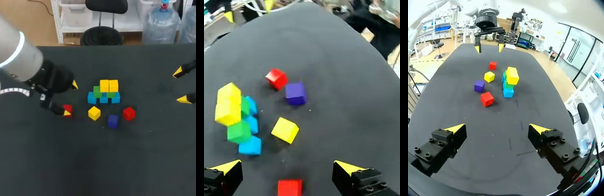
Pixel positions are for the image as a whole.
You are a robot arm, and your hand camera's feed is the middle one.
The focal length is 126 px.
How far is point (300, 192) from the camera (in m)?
0.171
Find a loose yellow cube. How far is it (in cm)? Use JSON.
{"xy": [285, 129], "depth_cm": 19.9}
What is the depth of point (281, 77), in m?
0.252
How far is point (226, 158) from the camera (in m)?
0.248
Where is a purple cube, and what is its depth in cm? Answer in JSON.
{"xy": [296, 93], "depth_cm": 21.8}
